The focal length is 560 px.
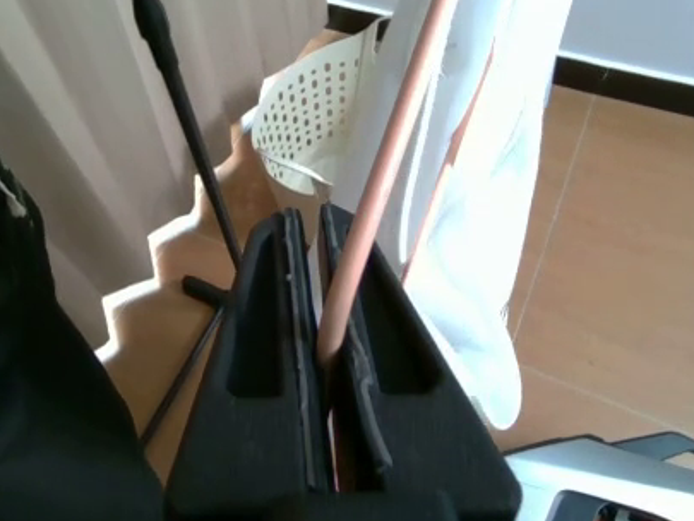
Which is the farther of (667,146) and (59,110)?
(667,146)

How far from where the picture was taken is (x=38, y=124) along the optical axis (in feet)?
2.52

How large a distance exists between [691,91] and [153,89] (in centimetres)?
125.2

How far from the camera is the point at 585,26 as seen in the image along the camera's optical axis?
4.725ft

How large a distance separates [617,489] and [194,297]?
88.0 centimetres

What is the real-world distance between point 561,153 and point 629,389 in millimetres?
607

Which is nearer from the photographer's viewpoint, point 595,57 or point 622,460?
point 622,460

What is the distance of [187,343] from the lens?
1.22 metres

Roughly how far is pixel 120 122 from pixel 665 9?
3.935ft

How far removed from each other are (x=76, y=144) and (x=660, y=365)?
1184 millimetres

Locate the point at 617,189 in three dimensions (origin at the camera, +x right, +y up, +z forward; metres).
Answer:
(0.633, 0.170, 1.415)

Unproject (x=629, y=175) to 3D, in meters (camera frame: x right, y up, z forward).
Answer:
(0.667, 0.204, 1.432)

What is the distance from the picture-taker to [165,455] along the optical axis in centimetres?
111.4

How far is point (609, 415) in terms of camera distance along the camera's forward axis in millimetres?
1158

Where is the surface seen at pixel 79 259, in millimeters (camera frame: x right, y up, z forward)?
(-502, 1, 981)

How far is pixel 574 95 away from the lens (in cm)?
157.6

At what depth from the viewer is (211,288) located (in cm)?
125.7

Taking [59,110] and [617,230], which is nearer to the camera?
[59,110]

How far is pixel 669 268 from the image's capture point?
130.7cm

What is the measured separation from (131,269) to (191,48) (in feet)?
1.56

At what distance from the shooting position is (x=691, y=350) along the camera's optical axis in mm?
1215
